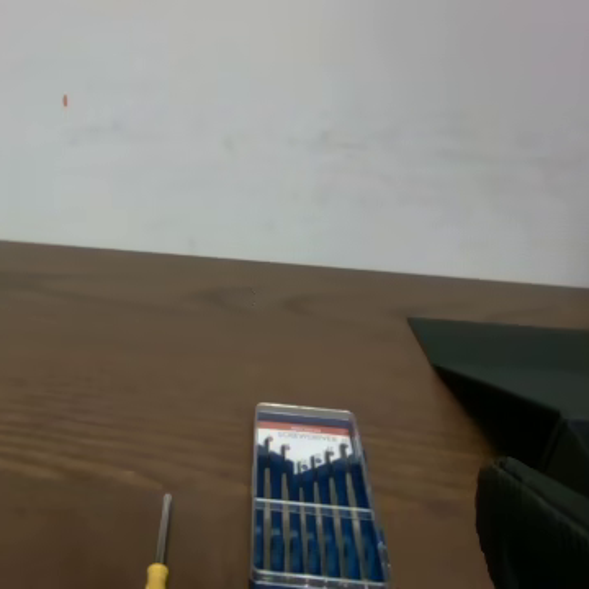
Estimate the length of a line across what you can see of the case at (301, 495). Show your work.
Physical span ≈ 7.0 cm
Opposite edges: (254, 495), (370, 495)
Span in pixels = 370 − 254 = 116 px
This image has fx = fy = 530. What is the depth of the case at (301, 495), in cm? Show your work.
Depth = focal length × physical span / span in pixels = 530 × 7.0 / 116 = 32.0 cm
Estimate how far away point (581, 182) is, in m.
0.556
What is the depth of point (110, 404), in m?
0.390
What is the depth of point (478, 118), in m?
0.536
